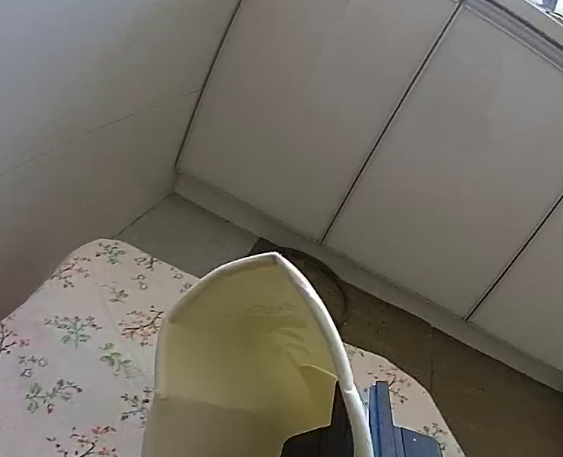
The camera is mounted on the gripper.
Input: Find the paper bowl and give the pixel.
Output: (244,393)
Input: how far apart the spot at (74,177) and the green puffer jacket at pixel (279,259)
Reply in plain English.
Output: I don't see the green puffer jacket anywhere in the frame.
